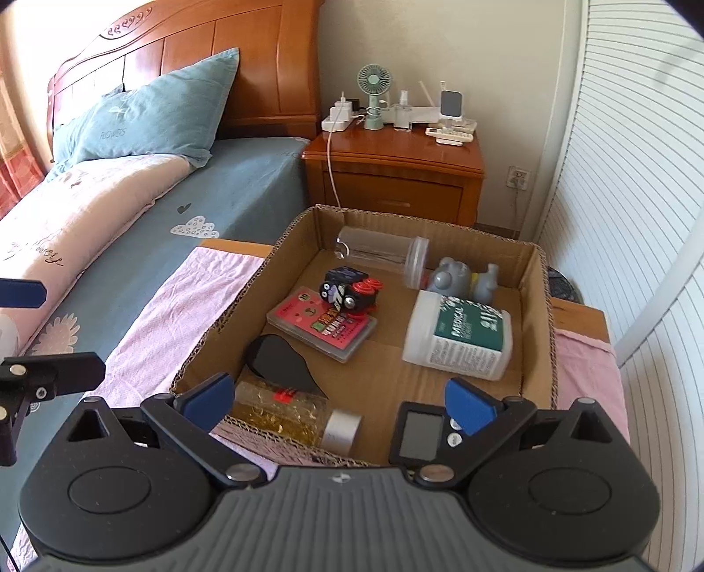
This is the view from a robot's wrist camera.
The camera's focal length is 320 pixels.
Input: What is the true 3D distance from the surface at [545, 236] to the surface at [348, 299]?
Output: 1111 mm
Input: The surface at [545, 236] is it farther from camera than the surface at [348, 299]?
Output: yes
Input: Depth check: which is nearer the camera, the surface at [576, 81] or the surface at [516, 331]?
Output: the surface at [516, 331]
